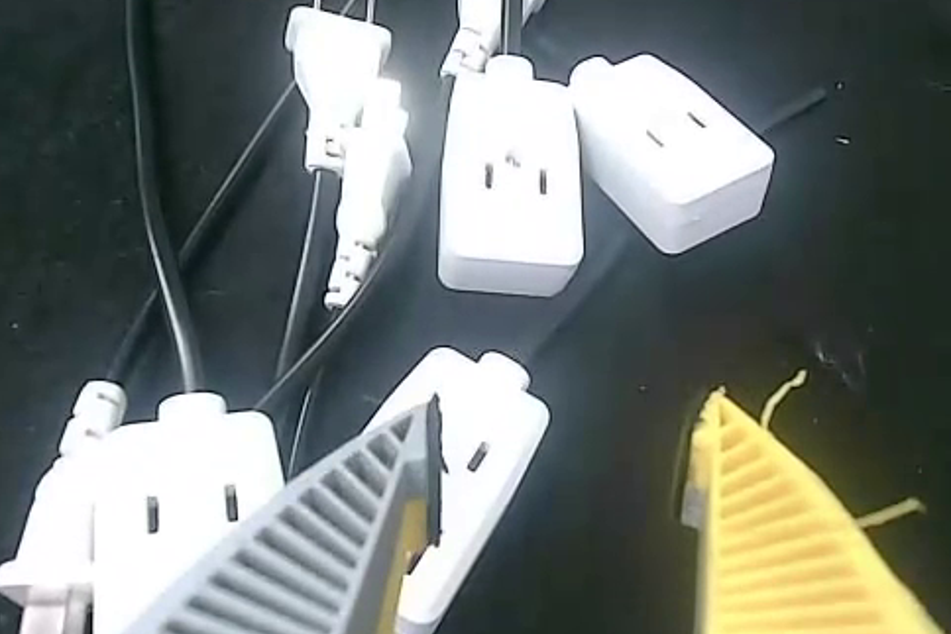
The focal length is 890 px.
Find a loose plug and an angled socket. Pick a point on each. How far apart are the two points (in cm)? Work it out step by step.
Loose plug: pixel (346, 52), depth ≈ 21.3 cm
Angled socket: pixel (674, 148), depth ≈ 20.7 cm
Difference across the image ≈ 8.1 cm
Depth difference = 21.3 - 20.7 = 0.6 cm
Straight-line distance = √(difference across the image² + depth difference²) = √(8.1² + 0.6²) = 8.1 cm
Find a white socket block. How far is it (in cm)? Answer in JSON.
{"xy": [484, 464], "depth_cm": 16.5}
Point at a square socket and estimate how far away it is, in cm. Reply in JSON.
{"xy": [507, 189], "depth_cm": 19.7}
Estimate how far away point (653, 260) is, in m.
0.22
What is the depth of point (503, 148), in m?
0.20
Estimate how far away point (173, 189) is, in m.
0.21
